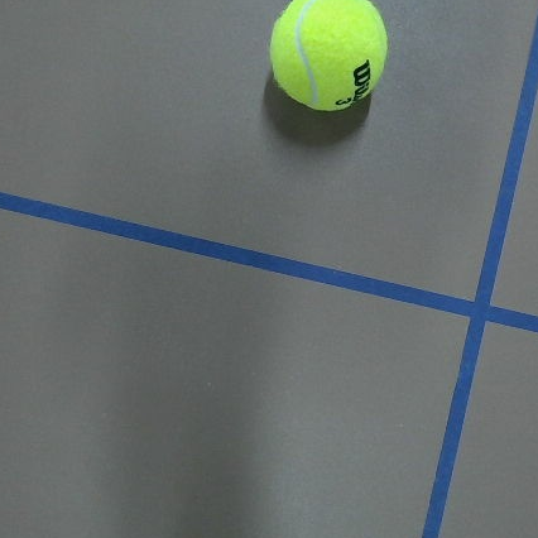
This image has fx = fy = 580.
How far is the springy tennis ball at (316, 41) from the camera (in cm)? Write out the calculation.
Real span ≈ 6.7 cm
Opposite edges: (275, 21), (381, 74)
Apparent span = √((381 − 275)² + (74 − 21)²) = 119 px
Distance from the camera = focal length × real span / apparent span = 580 × 6.7 / 119 = 32.7 cm
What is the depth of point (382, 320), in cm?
37.1
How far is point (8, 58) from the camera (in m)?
0.37
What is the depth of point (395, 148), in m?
0.38
